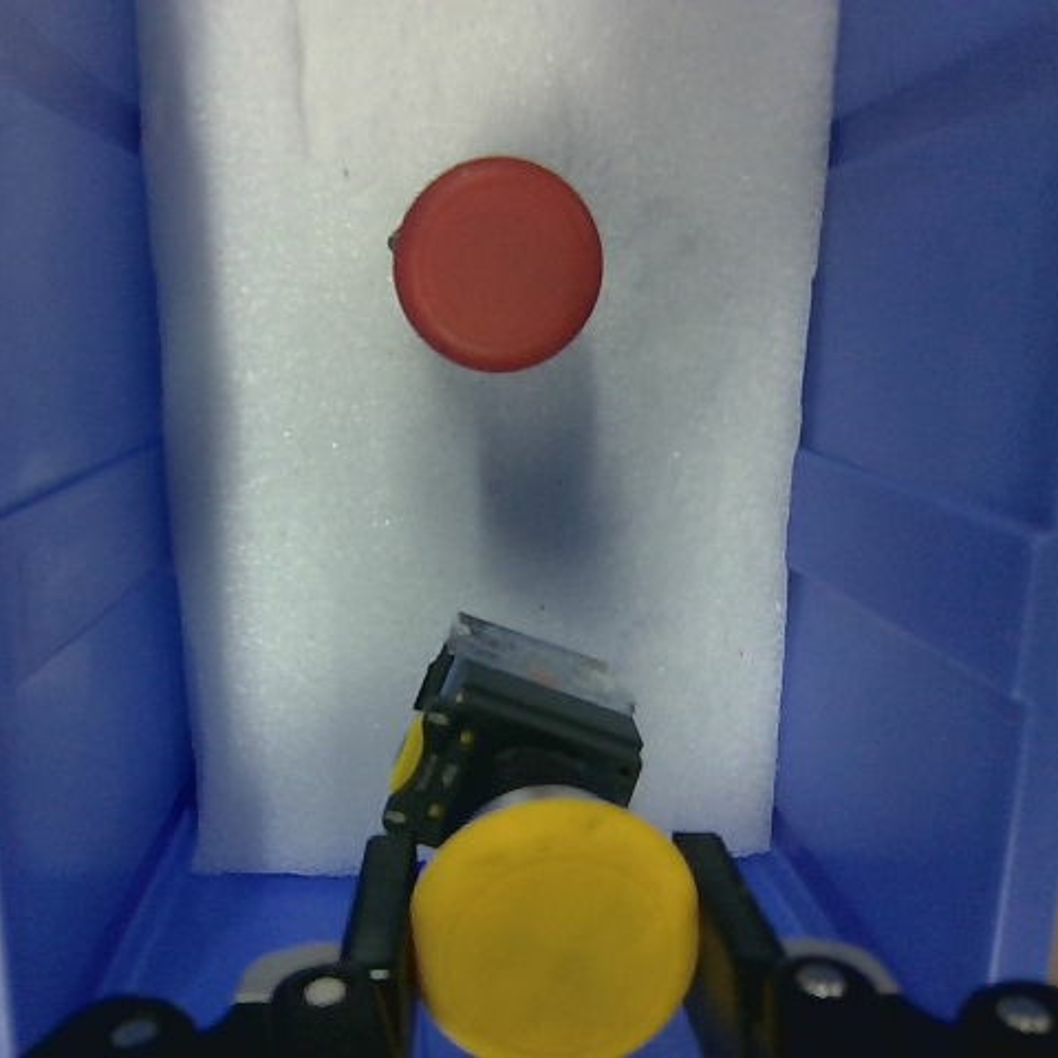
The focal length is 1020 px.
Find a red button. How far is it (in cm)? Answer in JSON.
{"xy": [497, 254], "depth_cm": 18.6}
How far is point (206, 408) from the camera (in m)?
0.27
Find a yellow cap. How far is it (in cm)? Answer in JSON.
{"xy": [556, 904], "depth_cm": 12.8}
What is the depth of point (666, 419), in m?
0.27
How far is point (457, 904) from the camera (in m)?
0.13
